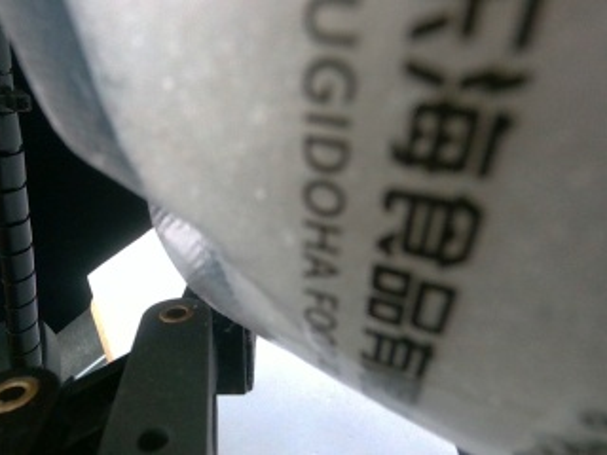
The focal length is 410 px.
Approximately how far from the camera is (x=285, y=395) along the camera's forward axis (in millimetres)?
234

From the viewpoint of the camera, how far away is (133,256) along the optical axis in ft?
1.232

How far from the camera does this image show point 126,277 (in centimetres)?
35.8

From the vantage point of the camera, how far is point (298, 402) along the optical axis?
22.9 centimetres

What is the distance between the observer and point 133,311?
0.326 metres

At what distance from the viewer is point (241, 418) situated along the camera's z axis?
0.767 ft

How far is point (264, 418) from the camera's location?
0.230 meters
